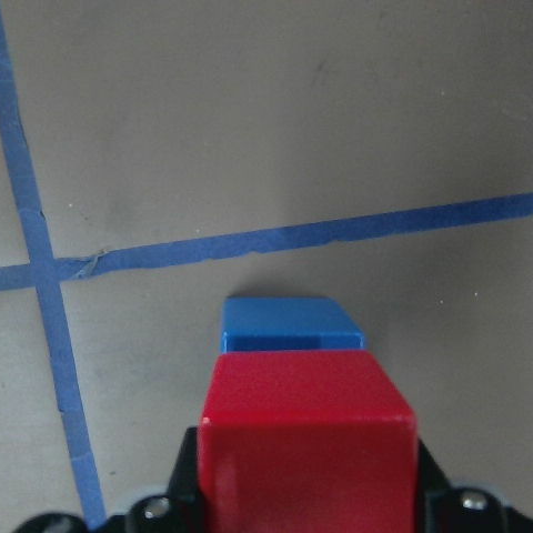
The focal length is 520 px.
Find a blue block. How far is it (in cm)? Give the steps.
Pixel: (259, 324)
Edge pixels: (222, 325), (352, 321)
Apparent size = √((352 - 222)² + (325 - 321)²) = 130 px
Physical size ≈ 4.8 cm
Distance = focal length · physical size / apparent size = 520 · 4.8 / 130 = 19.2 cm
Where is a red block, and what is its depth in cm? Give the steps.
Pixel: (308, 441)
Edge pixels: (198, 441), (416, 441)
Apparent size = 416 - 198 = 218 px
Physical size ≈ 5.1 cm
Distance = focal length · physical size / apparent size = 520 · 5.1 / 218 = 12.2 cm
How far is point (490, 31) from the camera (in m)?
0.206
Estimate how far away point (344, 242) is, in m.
0.218
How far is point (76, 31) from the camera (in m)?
0.198
